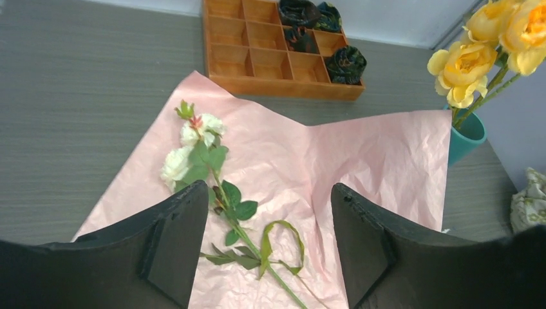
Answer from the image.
[request] If a function returns true when its first argument is nearer the camera, does `check(the green stem @ (235, 226), the yellow rose @ (461, 64))` return true?
[reply] no
[request] Splitting the image down the middle, would the right piece hold more or less of the pink paper @ (380, 154) than the left piece?
[reply] more
[request] If you edit the photo so the yellow rose @ (461, 64) and the green stem @ (235, 226) trade places, would the green stem @ (235, 226) then be on the left or right of the yellow rose @ (461, 64)?
[reply] right
[request] If the robot pushed the yellow rose @ (461, 64) sideways toward the green stem @ (235, 226), would it push to the left or right, as seen by the camera?
[reply] left
